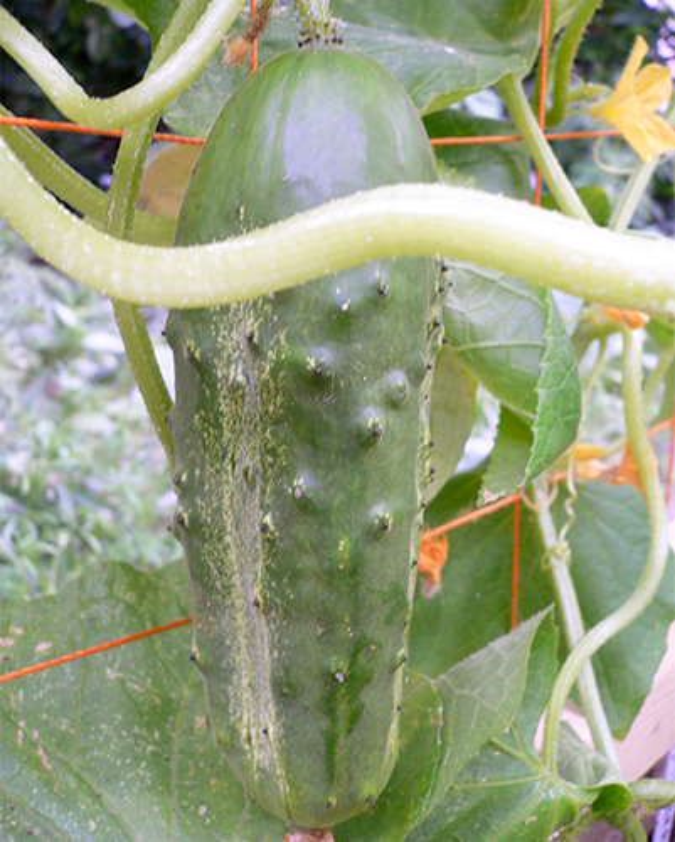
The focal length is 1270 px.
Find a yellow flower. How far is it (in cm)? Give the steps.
Position in the image: (640, 105)
Edges: (638, 37), (645, 162)
Span in pixels = √((645 - 638)² + (162 - 37)²) = 125 px
Actual span ≈ 3.5 cm
Depth = focal length × actual span / span in pixels = 1270 × 3.5 / 125 = 35.6 cm
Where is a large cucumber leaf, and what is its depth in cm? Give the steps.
Position in the image: (515, 369)
Edges: (488, 270), (544, 468)
Span in pixels = √((544 - 488)² + (468 - 270)²) = 206 px
Actual span ≈ 5.3 cm
Depth = focal length × actual span / span in pixels = 1270 × 5.3 / 206 = 32.7 cm
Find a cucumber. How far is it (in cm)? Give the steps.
Position in the image: (308, 445)
Edges: (302, 822), (308, 54)
Span in pixels = √((308 - 302)² + (822 - 54)²) = 768 px
Actual span ≈ 16.5 cm
Depth = focal length × actual span / span in pixels = 1270 × 16.5 / 768 = 27.3 cm
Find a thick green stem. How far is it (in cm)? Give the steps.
Position in the image: (653, 556)
Edges: (552, 768), (637, 330)
Span in pixels = √((637 - 552)² + (768 - 330)²) = 446 px
Actual span ≈ 12.8 cm
Depth = focal length × actual span / span in pixels = 1270 × 12.8 / 446 = 36.4 cm
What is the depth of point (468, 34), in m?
0.353
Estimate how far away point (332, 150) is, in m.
0.262
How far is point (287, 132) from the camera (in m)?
0.265
